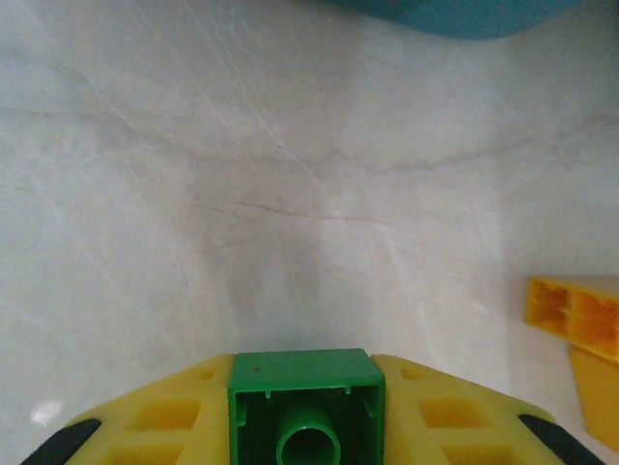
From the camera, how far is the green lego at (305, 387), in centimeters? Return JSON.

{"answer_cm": 7.6}

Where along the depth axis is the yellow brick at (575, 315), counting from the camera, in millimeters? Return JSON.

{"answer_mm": 100}

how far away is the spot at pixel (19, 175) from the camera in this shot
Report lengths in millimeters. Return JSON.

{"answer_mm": 94}

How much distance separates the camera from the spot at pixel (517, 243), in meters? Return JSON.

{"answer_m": 0.116}

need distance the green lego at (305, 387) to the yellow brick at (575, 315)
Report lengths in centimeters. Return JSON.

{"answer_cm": 7.6}

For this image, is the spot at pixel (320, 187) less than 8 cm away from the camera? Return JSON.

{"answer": false}

